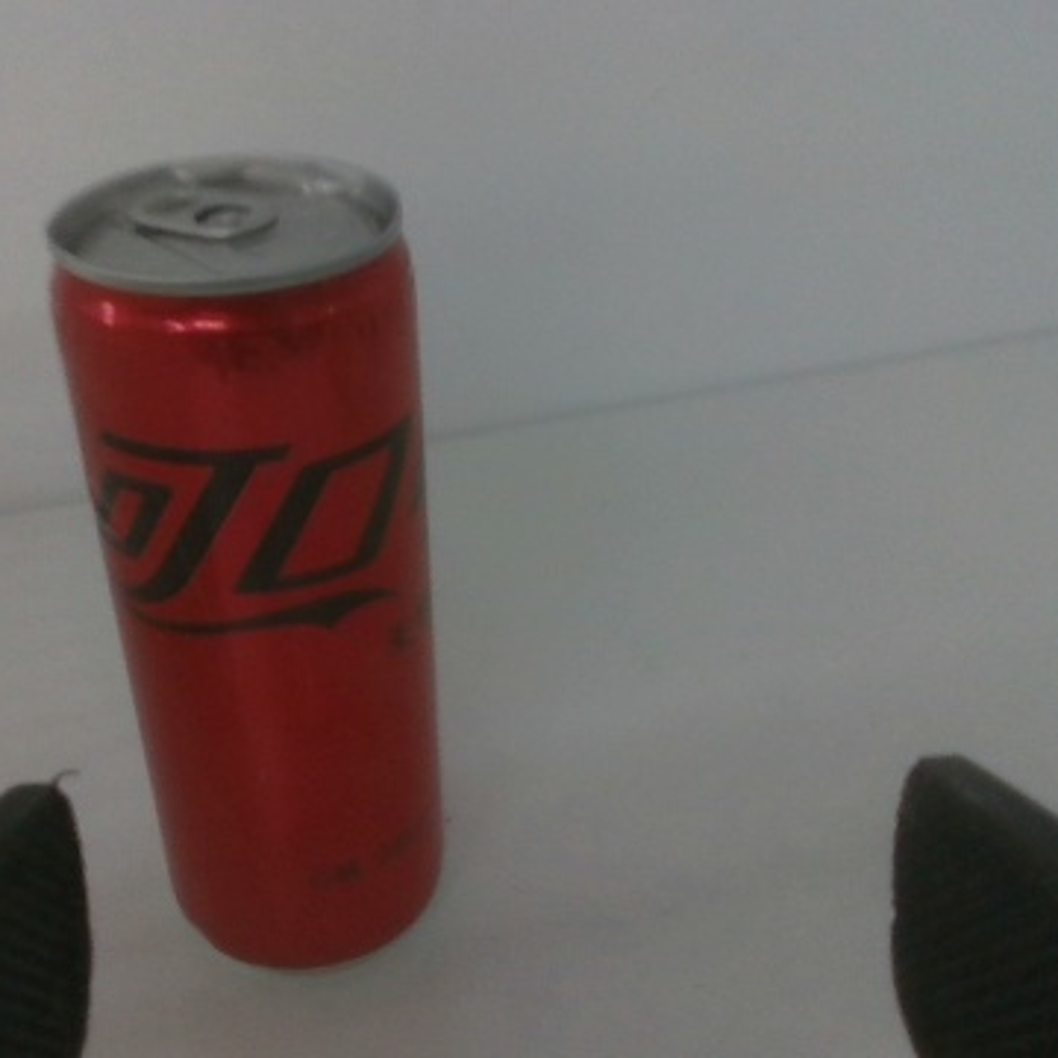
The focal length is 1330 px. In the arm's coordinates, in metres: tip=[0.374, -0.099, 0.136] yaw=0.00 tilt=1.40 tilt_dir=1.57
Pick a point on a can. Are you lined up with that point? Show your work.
Can: pixel (251, 559)
Spot straight below the gripper: below the picture
Error right in the picture ~ -0.033 m
Error up in the picture ~ 0.083 m
Picture right, in the arm's axes = (cos(yaw), sin(yaw)) = (cos(0.00), sin(0.00)) = (1.000, 0.000)
Picture up, in the arm's axes = (-sin(yaw), cos(yaw)) = (0.000, 1.000)
Move = error right * picture right + error up * picture up = -0.033 * (1.000, 0.000) + 0.083 * (0.000, 1.000) = (-0.033, 0.083) m
Goal = tip + move = (0.374, -0.099) + (-0.033, 0.083) = (0.341, -0.016) m
Length of the move = sqrt((-0.033)**2 + 0.083**2) = 0.089 m
Lined up (within 0.02 m)? 0.089 >= 0.02, so no
